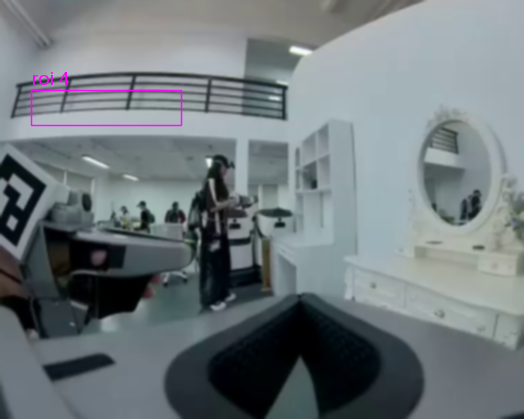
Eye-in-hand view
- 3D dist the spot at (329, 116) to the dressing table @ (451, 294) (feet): 7.1
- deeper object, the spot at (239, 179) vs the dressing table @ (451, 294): spot at (239, 179)
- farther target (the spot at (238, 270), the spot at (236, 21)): spot at (236, 21)
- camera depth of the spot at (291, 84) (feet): 11.8
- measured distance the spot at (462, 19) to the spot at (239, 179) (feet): 11.9
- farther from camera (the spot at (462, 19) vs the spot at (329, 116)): spot at (329, 116)
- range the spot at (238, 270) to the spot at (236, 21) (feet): 16.8
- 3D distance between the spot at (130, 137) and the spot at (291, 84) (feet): 10.6
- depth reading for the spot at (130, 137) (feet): 12.1
